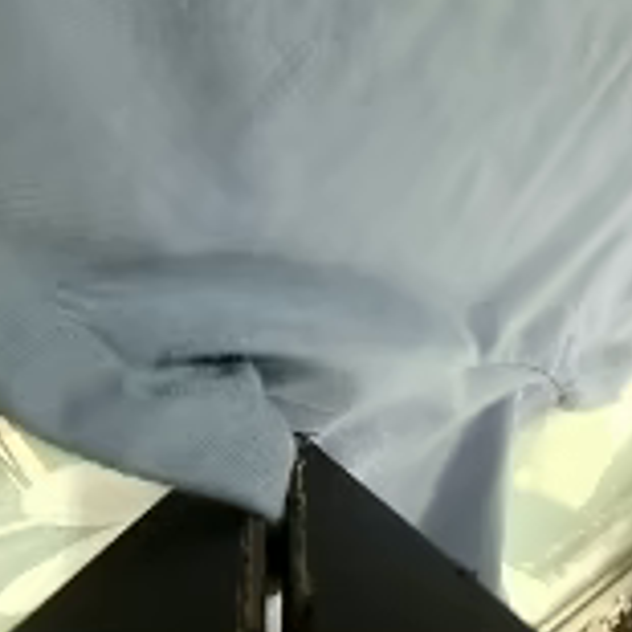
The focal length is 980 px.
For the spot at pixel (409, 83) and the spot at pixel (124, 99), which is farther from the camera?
spot at pixel (409, 83)
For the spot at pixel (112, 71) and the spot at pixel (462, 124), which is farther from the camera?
spot at pixel (462, 124)
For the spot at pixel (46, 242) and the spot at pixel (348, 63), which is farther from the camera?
spot at pixel (348, 63)
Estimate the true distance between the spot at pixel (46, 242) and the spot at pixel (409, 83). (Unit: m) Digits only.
0.083
